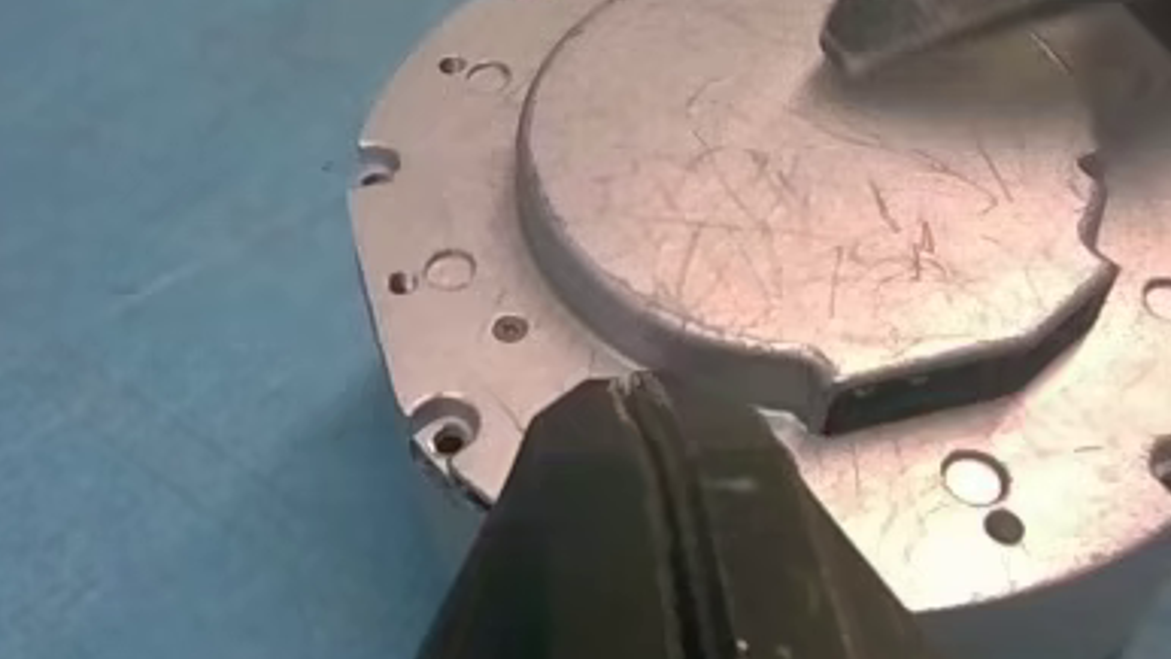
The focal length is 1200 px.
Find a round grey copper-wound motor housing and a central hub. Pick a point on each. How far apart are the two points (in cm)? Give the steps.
Round grey copper-wound motor housing: at (993, 280), depth ~ 10.5 cm
Central hub: at (778, 232), depth ~ 11.0 cm
Difference across the image ~ 1.9 cm
Depth difference = 11.0 - 10.5 = 0.5 cm
Total distance = sqrt(difference across the image**2 + depth difference**2) = sqrt(1.9**2 + 0.5**2) = 2.0 cm
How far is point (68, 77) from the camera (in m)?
0.230
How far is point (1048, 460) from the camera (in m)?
0.099
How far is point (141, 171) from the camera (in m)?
0.206
